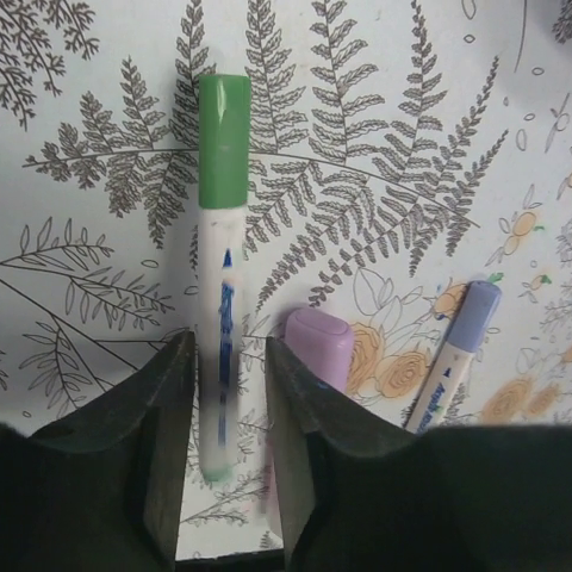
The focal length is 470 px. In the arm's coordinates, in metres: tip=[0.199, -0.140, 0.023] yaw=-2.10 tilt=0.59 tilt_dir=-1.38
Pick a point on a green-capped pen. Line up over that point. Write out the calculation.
Green-capped pen: at (217, 274)
Spot straight below the gripper: (218, 334)
Error right in the image ≈ -0.009 m
Error up in the image ≈ 0.033 m
Image right, in the arm's axes = (cos(yaw), sin(yaw)) = (cos(-2.10), sin(-2.10)) = (-0.505, -0.863)
Image up, in the arm's axes = (-sin(yaw), cos(yaw)) = (0.863, -0.505)
Move = error right × image right + error up × image up = -0.009 × (-0.505, -0.863) + 0.033 × (0.863, -0.505) = (0.033, -0.009) m
Goal = tip + move = (0.199, -0.140) + (0.033, -0.009) = (0.232, -0.149) m
Length of the move = √(0.033² + (-0.009)²) = 0.034 m
Lined up before moving (within 0.02 m)? 0.034 ≥ 0.02, so no
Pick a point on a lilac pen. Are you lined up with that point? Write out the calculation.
Lilac pen: at (314, 347)
Spot straight below the gripper: (218, 334)
Error right in the image ≈ 0.027 m
Error up in the image ≈ -0.004 m
Image right, in the arm's axes = (cos(yaw), sin(yaw)) = (cos(-2.10), sin(-2.10)) = (-0.505, -0.863)
Image up, in the arm's axes = (-sin(yaw), cos(yaw)) = (0.863, -0.505)
Move = error right × image right + error up × image up = 0.027 × (-0.505, -0.863) + (-0.004) × (0.863, -0.505) = (-0.017, -0.021) m
Goal = tip + move = (0.199, -0.140) + (-0.017, -0.021) = (0.182, -0.161) m
Length of the move = √((-0.017)² + (-0.021)²) = 0.027 m
Lined up (within 0.02 m)? 0.027 ≥ 0.02, so no
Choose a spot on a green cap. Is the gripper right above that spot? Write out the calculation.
Green cap: at (224, 141)
Spot straight below the gripper: (218, 334)
Error right in the image ≈ -0.006 m
Error up in the image ≈ 0.066 m
Image right, in the arm's axes = (cos(yaw), sin(yaw)) = (cos(-2.10), sin(-2.10)) = (-0.505, -0.863)
Image up, in the arm's axes = (-sin(yaw), cos(yaw)) = (0.863, -0.505)
Move = error right × image right + error up × image up = -0.006 × (-0.505, -0.863) + 0.066 × (0.863, -0.505) = (0.060, -0.028) m
Goal = tip + move = (0.199, -0.140) + (0.060, -0.028) = (0.259, -0.168) m
Length of the move = √(0.060² + (-0.028)²) = 0.066 m
Lined up (within 0.02 m)? 0.066 ≥ 0.02, so no
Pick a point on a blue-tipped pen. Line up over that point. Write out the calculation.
Blue-tipped pen: at (452, 359)
Spot straight below the gripper: (218, 334)
Error right in the image ≈ 0.111 m
Error up in the image ≈ -0.041 m
Image right, in the arm's axes = (cos(yaw), sin(yaw)) = (cos(-2.10), sin(-2.10)) = (-0.505, -0.863)
Image up, in the arm's axes = (-sin(yaw), cos(yaw)) = (0.863, -0.505)
Move = error right × image right + error up × image up = 0.111 × (-0.505, -0.863) + (-0.041) × (0.863, -0.505) = (-0.091, -0.075) m
Goal = tip + move = (0.199, -0.140) + (-0.091, -0.075) = (0.108, -0.215) m
Length of the move = √((-0.091)² + (-0.075)²) = 0.118 m
Lined up before moving (within 0.02 m)? 0.118 ≥ 0.02, so no
